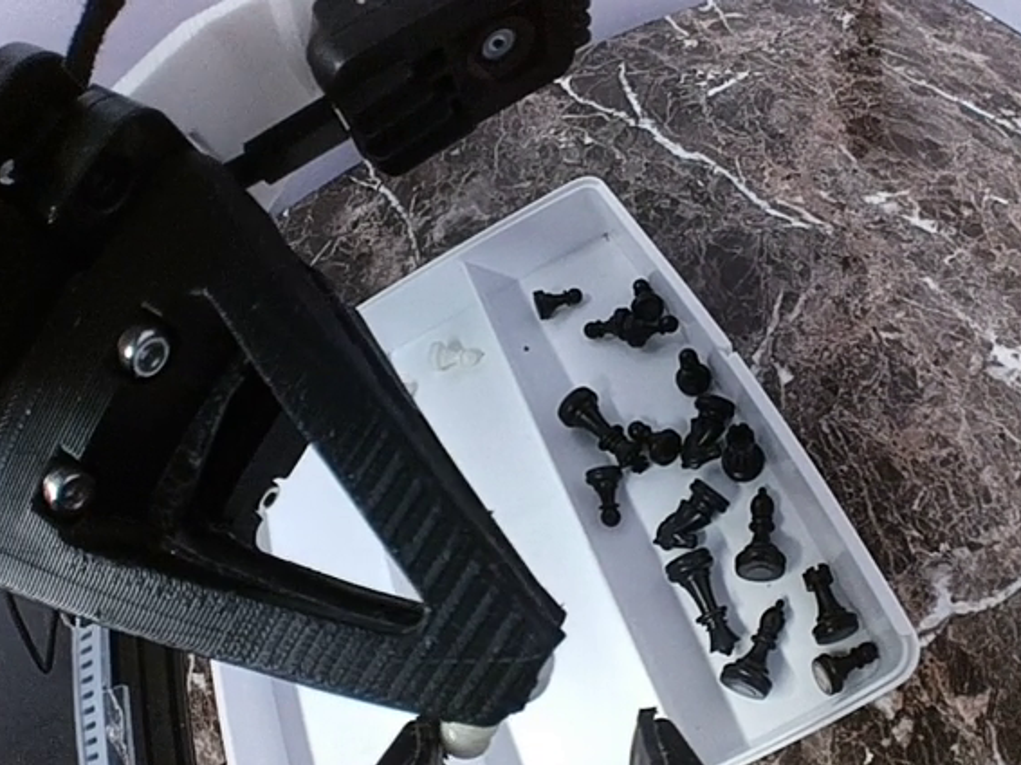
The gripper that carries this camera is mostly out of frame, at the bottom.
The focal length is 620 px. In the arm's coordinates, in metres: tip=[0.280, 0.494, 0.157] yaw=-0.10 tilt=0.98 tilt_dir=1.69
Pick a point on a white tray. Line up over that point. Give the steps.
White tray: pixel (303, 747)
Where the gripper would land: (539, 748)
Offset right in the picture ≈ -0.165 m
Offset up in the picture ≈ -0.008 m
Picture right, in the arm's axes = (cos(yaw), sin(yaw)) = (cos(-0.10), sin(-0.10)) = (0.995, -0.100)
Picture up, in the arm's axes = (-sin(yaw), cos(yaw)) = (0.100, 0.995)
Move = offset right · picture right + offset up · picture up = -0.165 · (0.995, -0.100) + (-0.008) · (0.100, 0.995) = (-0.165, 0.009) m
Target = tip + move = (0.280, 0.494) + (-0.165, 0.009) = (0.115, 0.503) m
Length of the move = √((-0.165)² + 0.009²) = 0.165 m
Lined up before the move (within 0.02 m)? 0.165 ≥ 0.02, so no
